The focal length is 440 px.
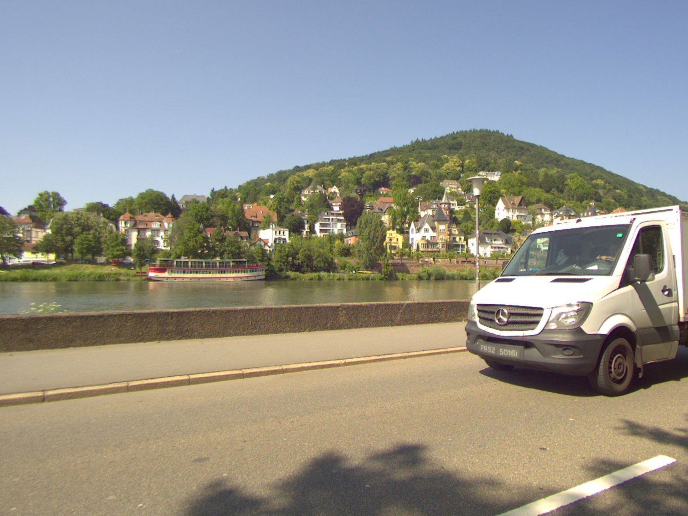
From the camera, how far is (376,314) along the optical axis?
11.0 m

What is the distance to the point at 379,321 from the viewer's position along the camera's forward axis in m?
11.0

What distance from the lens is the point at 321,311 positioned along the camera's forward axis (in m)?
10.3

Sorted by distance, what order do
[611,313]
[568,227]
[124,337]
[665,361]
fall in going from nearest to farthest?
[611,313] < [665,361] < [568,227] < [124,337]

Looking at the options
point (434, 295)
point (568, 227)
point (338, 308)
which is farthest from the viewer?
point (434, 295)

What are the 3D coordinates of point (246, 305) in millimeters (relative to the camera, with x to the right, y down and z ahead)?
(-2102, 980, 9479)

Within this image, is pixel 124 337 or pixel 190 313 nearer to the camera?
pixel 124 337

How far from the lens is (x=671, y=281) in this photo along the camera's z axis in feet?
19.8

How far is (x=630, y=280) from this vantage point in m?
5.63

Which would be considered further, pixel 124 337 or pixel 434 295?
pixel 434 295

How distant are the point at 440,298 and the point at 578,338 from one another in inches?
255

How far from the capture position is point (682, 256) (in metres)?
5.61

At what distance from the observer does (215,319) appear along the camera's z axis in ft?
30.0

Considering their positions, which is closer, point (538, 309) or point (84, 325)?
point (538, 309)

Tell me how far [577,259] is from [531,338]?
2.68m

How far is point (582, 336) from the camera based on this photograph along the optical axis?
5602mm

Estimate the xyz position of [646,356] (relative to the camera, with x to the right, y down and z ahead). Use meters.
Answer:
(3.99, 1.24, 5.67)

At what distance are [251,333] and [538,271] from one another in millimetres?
5593

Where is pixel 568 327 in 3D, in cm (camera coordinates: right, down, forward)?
(297, 88, 572)

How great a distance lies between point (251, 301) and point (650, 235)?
7695 millimetres

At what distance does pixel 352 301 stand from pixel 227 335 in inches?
123

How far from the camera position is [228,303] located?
9179 millimetres

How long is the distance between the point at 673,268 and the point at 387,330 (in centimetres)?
548
